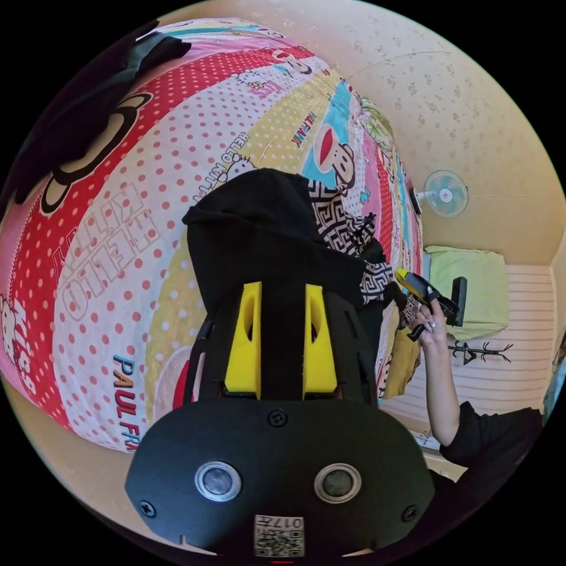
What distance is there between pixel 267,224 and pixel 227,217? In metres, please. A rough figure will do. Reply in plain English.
The distance from pixel 267,224 to pixel 227,217 is 0.05 m.
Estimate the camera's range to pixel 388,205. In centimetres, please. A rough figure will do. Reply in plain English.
Pixel 388,205 lies at roughly 46 cm from the camera.
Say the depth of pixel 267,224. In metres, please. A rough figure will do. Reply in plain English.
Pixel 267,224 sits 0.17 m from the camera.
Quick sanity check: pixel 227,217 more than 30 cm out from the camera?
No.
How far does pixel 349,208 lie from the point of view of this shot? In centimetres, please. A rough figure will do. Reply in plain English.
From the lens, pixel 349,208 is about 31 cm away.
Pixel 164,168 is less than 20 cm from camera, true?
Yes.
